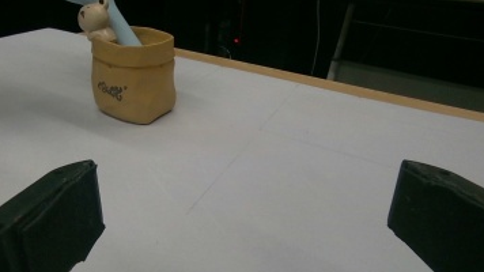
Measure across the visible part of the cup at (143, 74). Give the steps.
Actual size ≈ 7.8 cm
Opposite edges: (91, 76), (173, 74)
Apparent size = √((173 - 91)² + (76 - 74)²) = 82 px
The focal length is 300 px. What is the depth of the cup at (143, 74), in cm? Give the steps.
Depth = focal length × actual size / apparent size = 300 × 7.8 / 82 = 28.5 cm
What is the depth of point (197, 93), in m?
0.366
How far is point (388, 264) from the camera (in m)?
0.172
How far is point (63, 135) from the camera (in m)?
0.272
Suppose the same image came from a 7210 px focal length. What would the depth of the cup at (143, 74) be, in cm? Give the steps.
Depth = focal length × actual size / apparent size = 7210 × 7.8 / 82 = 685.8 cm
